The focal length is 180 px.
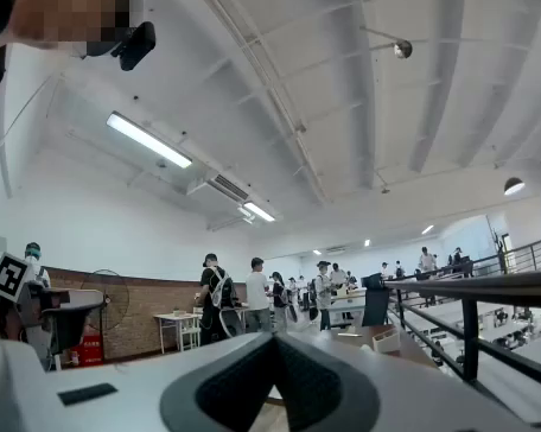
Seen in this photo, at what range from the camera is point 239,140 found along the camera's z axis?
9.337 ft

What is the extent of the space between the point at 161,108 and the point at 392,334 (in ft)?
10.607

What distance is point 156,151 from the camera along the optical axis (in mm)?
2053

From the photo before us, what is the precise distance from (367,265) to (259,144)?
4566mm

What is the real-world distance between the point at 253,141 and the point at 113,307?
3.386m

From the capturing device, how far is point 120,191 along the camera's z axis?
261.7 centimetres

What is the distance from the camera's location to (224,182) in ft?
9.256

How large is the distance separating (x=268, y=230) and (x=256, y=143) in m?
3.072

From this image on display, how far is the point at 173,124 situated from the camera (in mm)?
2323

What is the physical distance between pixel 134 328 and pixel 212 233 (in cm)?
276.0

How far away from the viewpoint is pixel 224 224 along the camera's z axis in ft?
14.127

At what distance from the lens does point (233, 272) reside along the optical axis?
469.5 centimetres

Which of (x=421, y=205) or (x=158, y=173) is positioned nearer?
(x=158, y=173)

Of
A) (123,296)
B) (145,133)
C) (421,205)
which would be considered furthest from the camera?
(421,205)

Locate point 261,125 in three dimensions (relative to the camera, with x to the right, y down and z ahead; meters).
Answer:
(-0.137, -1.400, 2.648)

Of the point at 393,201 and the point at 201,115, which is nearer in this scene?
the point at 201,115

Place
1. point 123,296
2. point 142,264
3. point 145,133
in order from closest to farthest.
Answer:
1. point 145,133
2. point 123,296
3. point 142,264

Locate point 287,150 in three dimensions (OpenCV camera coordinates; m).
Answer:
(0.306, -1.196, 3.179)

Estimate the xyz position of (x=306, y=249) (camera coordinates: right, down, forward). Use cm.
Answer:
(100.2, 92.2, 478.5)

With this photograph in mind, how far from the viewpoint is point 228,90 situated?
2080mm

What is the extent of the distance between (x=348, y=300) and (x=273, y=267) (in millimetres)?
2943

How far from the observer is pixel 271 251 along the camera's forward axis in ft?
17.337

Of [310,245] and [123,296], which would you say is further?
[310,245]
